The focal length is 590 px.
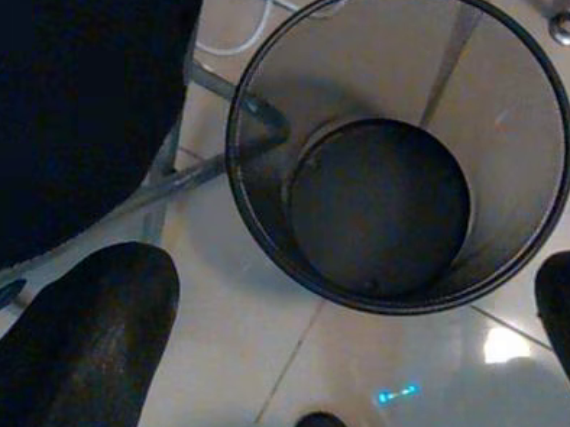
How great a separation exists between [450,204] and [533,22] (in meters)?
0.261

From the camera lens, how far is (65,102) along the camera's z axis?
0.648ft

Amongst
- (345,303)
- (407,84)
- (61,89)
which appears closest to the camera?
(61,89)

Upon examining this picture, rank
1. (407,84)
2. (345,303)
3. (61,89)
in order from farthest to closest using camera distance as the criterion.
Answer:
(407,84) > (345,303) > (61,89)

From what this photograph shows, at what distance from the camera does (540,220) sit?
420 millimetres

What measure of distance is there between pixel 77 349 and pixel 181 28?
0.186m

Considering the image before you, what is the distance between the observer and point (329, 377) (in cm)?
66.3

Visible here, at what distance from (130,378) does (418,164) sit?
64.8 cm

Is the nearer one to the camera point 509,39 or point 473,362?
point 509,39

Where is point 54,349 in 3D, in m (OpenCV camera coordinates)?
(-0.027, 0.016, 0.069)

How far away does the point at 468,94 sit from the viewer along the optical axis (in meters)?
0.546

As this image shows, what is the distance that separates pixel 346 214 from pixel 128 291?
2.026ft

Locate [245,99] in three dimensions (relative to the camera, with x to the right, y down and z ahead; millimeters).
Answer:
(-31, -89, 457)

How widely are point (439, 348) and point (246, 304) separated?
0.228 meters

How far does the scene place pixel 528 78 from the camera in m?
0.444

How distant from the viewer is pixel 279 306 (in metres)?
0.685

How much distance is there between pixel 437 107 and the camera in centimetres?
61.5

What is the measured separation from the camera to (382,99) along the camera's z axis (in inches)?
25.61

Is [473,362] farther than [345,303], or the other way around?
[473,362]

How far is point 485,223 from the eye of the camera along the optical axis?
0.609 metres

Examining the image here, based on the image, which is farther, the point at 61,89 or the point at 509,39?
the point at 509,39

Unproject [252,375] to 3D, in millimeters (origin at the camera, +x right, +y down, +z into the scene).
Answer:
(-37, 187, 673)

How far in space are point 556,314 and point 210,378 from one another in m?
0.622
